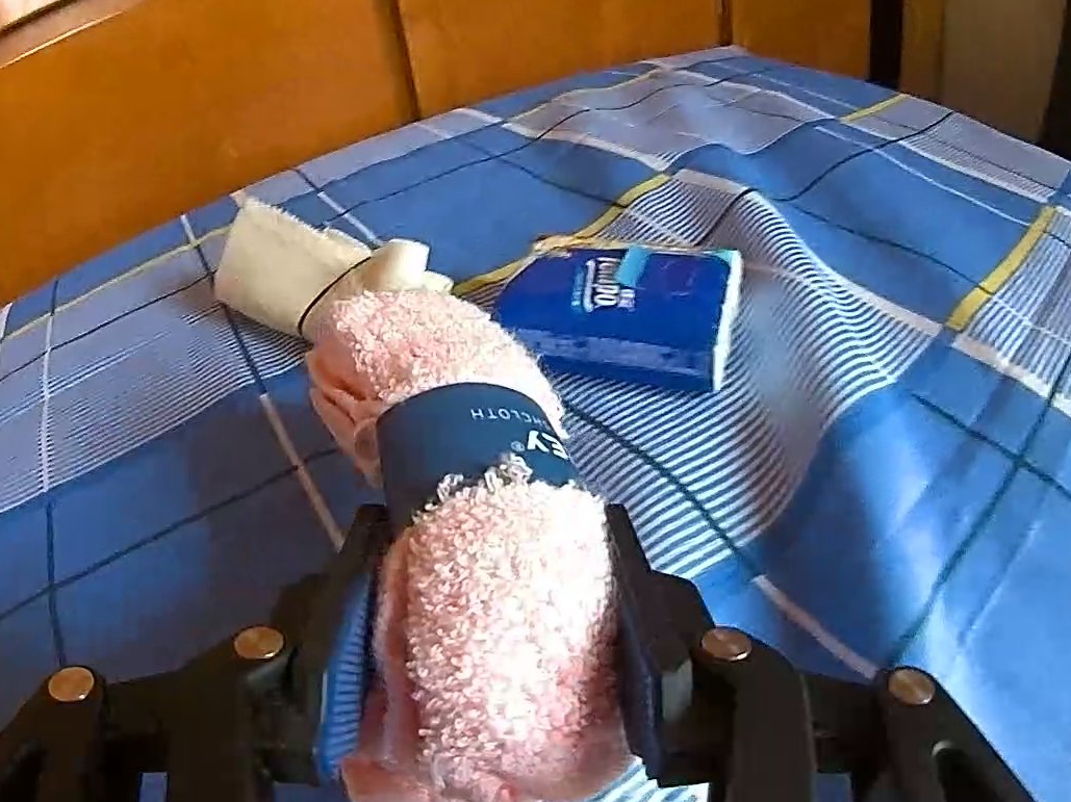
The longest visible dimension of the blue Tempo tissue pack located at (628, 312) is 7 cm.
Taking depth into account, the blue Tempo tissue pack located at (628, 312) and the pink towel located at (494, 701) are 13 cm apart.
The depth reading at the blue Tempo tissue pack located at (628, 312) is 19 cm.
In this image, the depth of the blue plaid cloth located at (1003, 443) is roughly 15 cm.
